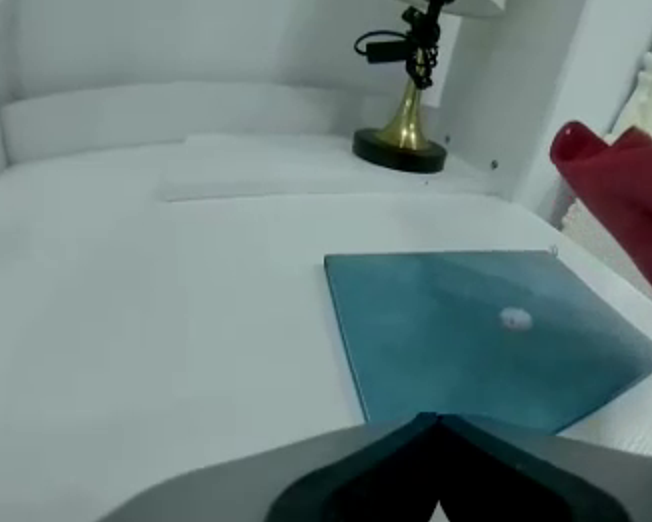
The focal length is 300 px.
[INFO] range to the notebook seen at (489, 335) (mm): 146
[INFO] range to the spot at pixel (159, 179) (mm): 293
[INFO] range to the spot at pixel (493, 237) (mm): 260
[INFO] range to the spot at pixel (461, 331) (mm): 149
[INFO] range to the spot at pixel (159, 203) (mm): 270
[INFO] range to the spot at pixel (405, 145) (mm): 362
